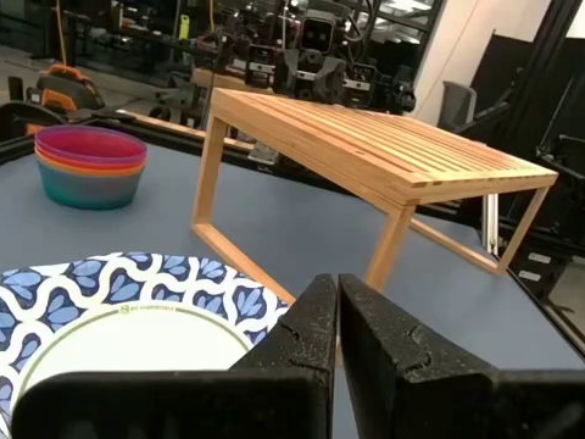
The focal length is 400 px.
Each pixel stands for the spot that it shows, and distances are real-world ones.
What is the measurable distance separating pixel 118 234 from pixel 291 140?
0.737 ft

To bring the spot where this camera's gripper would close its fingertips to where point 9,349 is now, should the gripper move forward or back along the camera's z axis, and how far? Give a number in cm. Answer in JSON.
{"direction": "forward", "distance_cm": 9.7}

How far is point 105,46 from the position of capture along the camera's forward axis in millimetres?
4667

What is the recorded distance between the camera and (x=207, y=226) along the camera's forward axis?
0.483 meters

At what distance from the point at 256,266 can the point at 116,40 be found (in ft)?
17.075

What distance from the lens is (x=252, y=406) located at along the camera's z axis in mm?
35

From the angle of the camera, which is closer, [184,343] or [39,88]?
[184,343]

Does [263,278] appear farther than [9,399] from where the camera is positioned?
Yes

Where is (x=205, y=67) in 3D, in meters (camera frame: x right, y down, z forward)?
(-0.444, -0.774, 2.026)

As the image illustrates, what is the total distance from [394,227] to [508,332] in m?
0.287

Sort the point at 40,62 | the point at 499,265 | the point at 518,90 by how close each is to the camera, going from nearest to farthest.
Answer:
the point at 499,265
the point at 518,90
the point at 40,62

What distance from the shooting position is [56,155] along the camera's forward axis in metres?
0.429

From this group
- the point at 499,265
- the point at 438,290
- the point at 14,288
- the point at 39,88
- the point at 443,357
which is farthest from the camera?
the point at 39,88

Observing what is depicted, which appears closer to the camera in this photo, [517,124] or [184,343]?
[184,343]

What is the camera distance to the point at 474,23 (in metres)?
3.505

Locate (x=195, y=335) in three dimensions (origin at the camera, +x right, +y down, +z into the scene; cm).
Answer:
(-6.7, 8.1, 27.5)

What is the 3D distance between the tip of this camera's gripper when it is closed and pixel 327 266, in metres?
0.381

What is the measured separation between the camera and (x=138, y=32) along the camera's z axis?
4246mm

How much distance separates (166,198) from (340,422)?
38.1cm

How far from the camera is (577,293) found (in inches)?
113.69

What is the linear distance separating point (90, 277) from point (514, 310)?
502 mm

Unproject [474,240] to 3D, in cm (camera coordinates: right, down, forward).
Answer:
(34.2, 4.0, 73.3)

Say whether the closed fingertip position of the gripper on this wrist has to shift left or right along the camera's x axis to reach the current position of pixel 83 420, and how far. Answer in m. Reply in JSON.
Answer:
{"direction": "left", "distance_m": 0.031}

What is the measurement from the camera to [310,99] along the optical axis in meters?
0.530

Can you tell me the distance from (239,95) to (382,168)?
0.201 meters

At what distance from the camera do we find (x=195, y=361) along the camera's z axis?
0.264 meters

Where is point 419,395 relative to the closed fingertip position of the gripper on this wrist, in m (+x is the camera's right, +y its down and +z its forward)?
(0.005, 0.003, -0.057)
